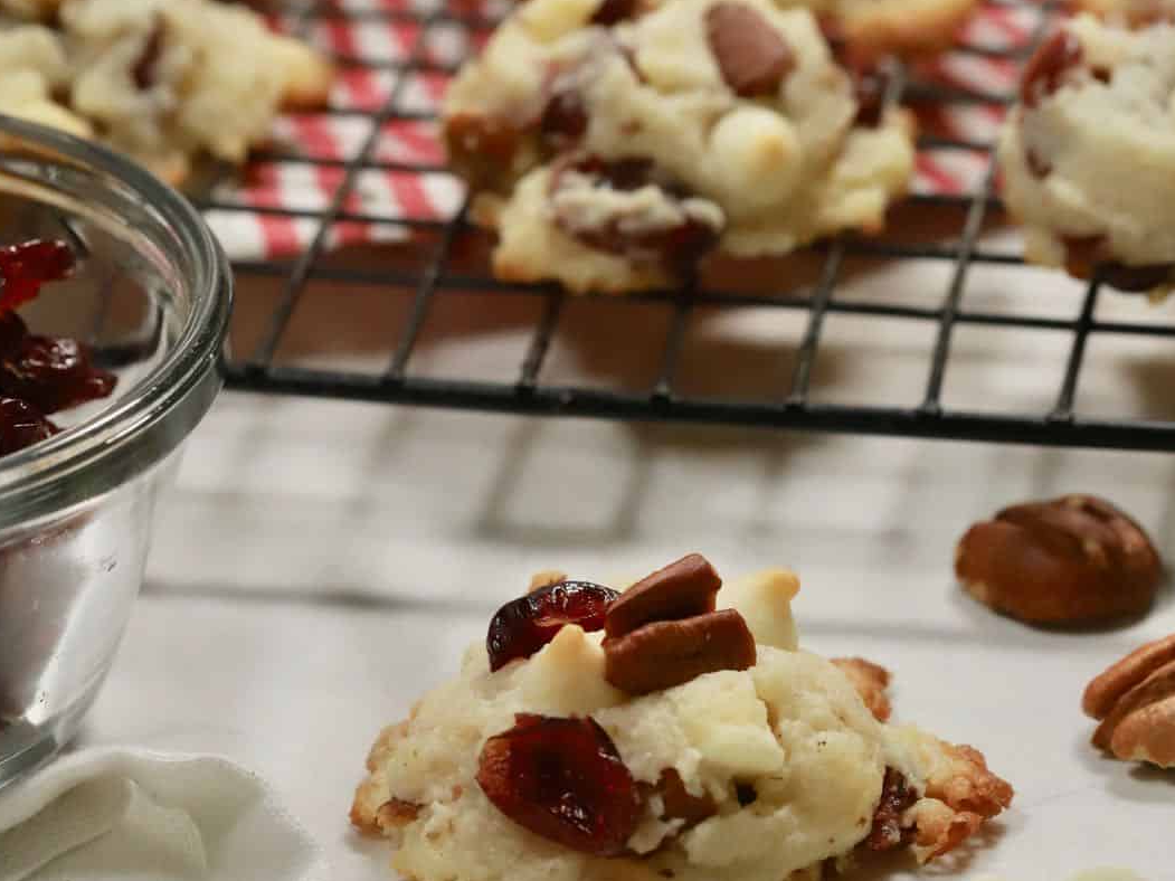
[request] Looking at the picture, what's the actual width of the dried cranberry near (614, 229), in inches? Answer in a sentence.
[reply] The breadth of the dried cranberry near (614, 229) is about 0.4 in.
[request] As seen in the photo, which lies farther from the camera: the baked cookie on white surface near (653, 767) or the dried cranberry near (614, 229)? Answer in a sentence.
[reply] Depth comparison of the baked cookie on white surface near (653, 767) and the dried cranberry near (614, 229): the farther is the dried cranberry.
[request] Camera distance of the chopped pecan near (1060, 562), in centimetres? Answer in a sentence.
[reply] In camera coordinates, the chopped pecan near (1060, 562) has a depth of 32.7 cm.
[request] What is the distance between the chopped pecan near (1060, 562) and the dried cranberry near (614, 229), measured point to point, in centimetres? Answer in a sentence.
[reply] The real-world distance between the chopped pecan near (1060, 562) and the dried cranberry near (614, 229) is approximately 6.4 cm.
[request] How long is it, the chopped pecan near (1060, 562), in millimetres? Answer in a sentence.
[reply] Judging from the image, the chopped pecan near (1060, 562) is about 20 mm long.
